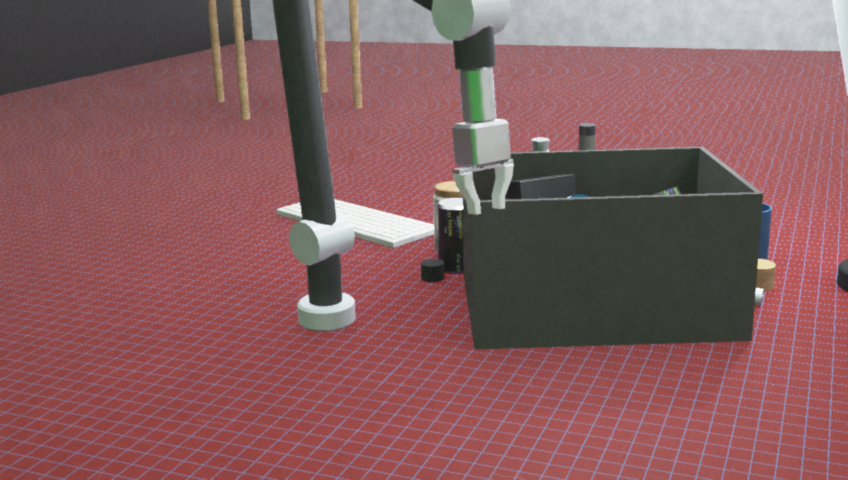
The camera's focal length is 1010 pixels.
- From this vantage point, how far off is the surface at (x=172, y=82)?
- 13.2 ft
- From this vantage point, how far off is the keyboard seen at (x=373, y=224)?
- 6.6 ft
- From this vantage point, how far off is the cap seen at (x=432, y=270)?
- 5.6 ft
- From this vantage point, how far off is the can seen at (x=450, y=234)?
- 5.7 ft
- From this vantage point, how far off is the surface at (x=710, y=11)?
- 14.8 ft
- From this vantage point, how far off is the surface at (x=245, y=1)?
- 17.5 ft
